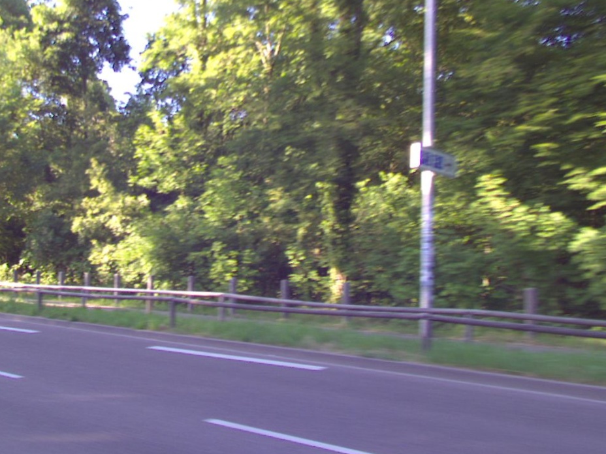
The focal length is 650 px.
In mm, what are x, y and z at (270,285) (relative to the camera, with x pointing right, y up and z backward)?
(-1005, -1704, -19616)

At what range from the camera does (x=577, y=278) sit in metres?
12.9

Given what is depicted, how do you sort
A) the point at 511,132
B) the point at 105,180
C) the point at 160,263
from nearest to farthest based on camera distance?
the point at 511,132 → the point at 160,263 → the point at 105,180

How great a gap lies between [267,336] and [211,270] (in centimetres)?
829

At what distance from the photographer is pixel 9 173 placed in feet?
79.5

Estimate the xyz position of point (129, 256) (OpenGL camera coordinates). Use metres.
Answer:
(-5.44, -0.89, -19.93)

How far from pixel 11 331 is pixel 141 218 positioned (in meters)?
9.95

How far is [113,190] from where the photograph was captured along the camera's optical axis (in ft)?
73.7

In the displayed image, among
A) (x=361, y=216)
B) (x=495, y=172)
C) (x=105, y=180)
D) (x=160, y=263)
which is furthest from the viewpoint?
(x=105, y=180)

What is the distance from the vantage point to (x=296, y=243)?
1800 cm

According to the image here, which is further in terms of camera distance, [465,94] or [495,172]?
[465,94]

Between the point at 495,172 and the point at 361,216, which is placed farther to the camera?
the point at 361,216

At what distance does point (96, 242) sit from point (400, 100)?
13.1 metres

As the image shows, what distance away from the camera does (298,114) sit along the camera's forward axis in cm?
1768

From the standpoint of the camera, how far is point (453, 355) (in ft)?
28.2

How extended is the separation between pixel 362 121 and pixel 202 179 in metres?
10.8

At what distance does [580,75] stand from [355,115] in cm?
416

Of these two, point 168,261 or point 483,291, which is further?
point 168,261

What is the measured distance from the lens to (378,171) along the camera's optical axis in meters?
15.4

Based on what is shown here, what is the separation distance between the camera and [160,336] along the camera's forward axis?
11.3 metres

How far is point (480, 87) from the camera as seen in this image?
14.7 meters

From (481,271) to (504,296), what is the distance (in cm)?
195

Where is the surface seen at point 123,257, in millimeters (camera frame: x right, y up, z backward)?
(-5716, -962, -20140)
